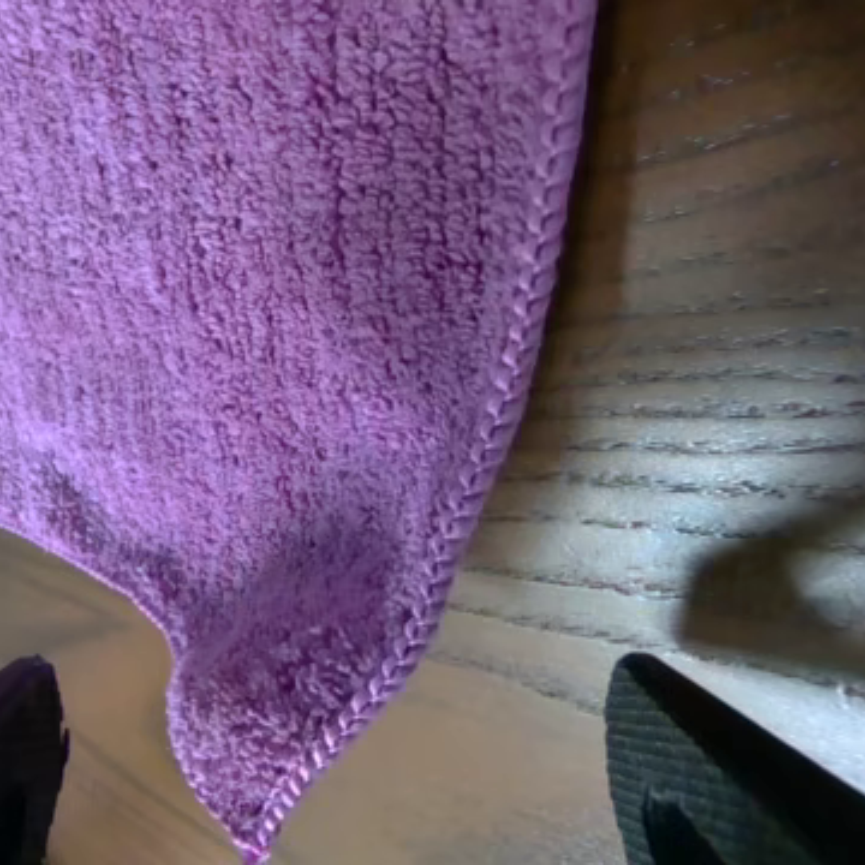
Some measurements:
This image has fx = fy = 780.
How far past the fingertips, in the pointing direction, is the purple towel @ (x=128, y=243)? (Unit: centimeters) 5.9
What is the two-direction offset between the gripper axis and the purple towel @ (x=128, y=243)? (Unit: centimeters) left: 3.3 / up: 4.5
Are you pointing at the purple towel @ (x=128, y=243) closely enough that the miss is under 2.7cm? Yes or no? No
